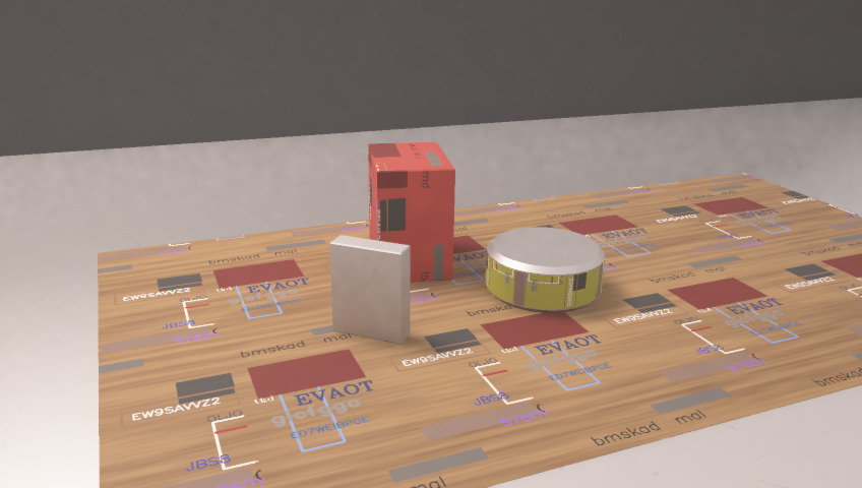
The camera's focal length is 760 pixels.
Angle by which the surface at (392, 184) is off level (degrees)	90
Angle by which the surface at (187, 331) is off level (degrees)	0
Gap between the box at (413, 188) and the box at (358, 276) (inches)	2.5
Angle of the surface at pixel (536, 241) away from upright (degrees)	90
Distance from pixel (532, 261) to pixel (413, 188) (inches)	3.9
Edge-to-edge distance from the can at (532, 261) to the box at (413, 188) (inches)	1.0
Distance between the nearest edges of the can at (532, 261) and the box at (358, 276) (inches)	3.1
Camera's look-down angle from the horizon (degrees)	22
